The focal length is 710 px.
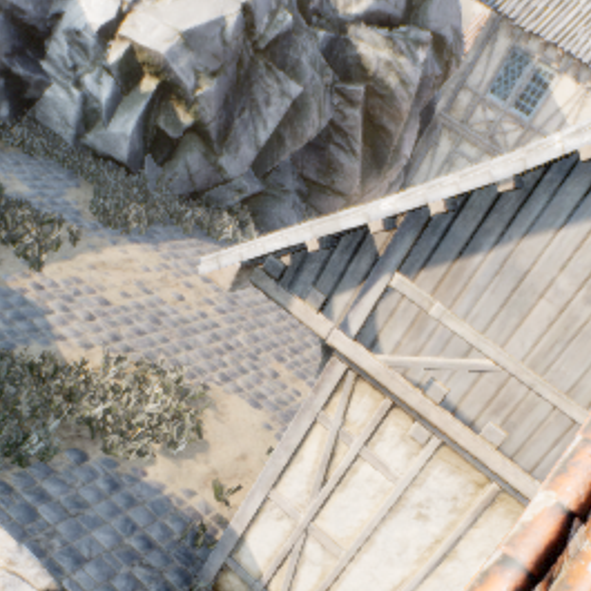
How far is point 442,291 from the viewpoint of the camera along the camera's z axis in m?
4.77

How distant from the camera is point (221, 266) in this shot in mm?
5251

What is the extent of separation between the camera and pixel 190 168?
14.8 m

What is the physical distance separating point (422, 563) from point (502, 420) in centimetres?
142

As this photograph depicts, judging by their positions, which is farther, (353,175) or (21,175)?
(353,175)

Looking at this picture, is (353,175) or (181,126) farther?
(353,175)

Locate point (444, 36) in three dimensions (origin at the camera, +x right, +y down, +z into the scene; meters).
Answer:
(3.44, -5.76, 17.99)

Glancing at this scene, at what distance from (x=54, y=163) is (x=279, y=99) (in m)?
4.72

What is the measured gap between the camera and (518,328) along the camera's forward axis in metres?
4.55

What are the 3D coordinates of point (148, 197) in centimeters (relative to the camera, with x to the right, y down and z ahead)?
(-282, -174, 1411)

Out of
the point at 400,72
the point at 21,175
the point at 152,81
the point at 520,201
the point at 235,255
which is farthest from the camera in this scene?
the point at 400,72

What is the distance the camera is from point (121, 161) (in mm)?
14142

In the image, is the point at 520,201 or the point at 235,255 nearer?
the point at 520,201

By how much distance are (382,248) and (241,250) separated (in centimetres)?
98

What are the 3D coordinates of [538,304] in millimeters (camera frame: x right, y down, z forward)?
(1494, 90, 4486)

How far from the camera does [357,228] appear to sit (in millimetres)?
4978

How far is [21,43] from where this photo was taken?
14205 millimetres

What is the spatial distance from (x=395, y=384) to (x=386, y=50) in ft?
44.4

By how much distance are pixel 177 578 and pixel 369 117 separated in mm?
13228

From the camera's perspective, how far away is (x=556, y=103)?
20.2 m

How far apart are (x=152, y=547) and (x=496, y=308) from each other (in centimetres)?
413

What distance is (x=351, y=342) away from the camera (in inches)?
200

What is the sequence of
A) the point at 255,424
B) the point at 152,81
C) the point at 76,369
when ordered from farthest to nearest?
the point at 152,81, the point at 255,424, the point at 76,369
